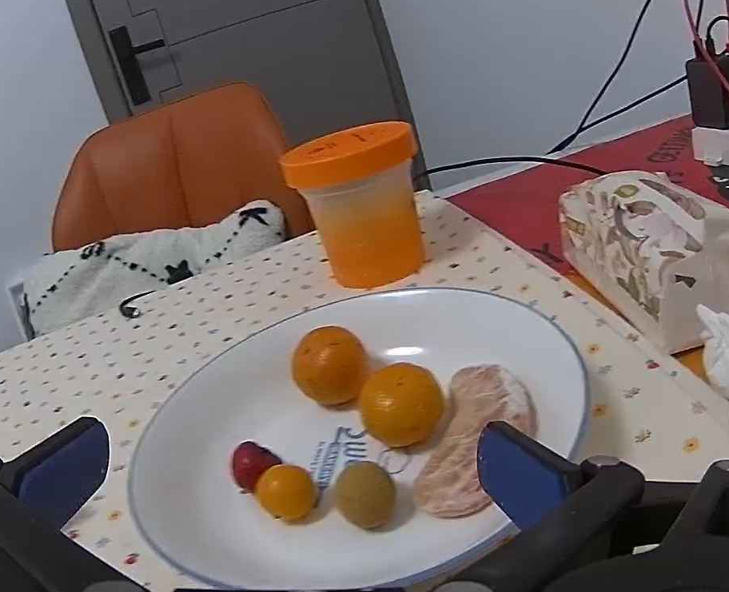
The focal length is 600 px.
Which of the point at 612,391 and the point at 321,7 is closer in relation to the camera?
the point at 612,391

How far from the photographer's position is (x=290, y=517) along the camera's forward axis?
0.238 metres

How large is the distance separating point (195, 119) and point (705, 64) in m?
0.787

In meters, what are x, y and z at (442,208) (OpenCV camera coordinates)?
(0.072, -0.080, 0.544)

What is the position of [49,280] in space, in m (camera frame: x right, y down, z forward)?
(-0.507, -0.024, 0.873)

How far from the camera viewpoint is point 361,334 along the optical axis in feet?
1.099

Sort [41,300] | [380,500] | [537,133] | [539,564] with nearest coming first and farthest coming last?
1. [539,564]
2. [380,500]
3. [41,300]
4. [537,133]

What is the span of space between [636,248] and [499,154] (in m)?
1.177

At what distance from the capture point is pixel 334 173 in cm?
40.4

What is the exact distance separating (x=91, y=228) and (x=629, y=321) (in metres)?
0.887

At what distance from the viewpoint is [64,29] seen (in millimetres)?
1421

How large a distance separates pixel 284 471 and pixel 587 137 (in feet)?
3.207

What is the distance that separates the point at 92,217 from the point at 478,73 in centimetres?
92.2

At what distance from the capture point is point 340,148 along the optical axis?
1.378ft

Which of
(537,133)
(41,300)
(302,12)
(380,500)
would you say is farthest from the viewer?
(302,12)

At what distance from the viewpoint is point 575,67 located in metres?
0.996

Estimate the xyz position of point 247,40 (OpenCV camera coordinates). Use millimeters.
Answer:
(-324, -739, 1593)

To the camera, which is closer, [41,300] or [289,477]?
[289,477]

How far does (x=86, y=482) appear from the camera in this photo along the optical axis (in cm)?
10.9

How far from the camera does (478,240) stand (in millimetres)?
462

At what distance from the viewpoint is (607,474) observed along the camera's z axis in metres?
0.088

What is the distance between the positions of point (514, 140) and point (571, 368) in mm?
1173

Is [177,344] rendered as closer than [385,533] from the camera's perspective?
No
